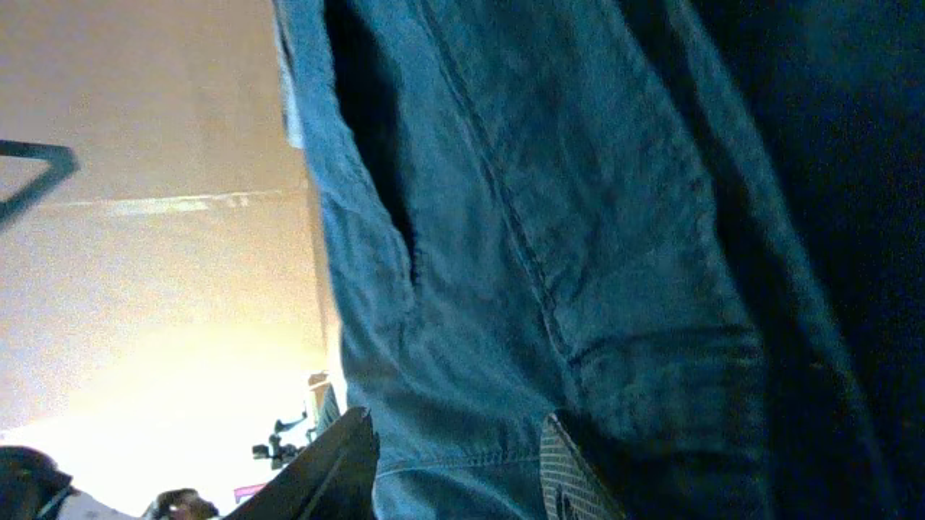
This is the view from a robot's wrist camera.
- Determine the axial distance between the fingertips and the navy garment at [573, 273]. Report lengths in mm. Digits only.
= 16
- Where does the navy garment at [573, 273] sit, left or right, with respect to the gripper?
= right
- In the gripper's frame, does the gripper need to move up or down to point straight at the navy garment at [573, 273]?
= up
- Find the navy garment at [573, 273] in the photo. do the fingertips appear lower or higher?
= lower
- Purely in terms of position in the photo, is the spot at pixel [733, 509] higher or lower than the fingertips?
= lower
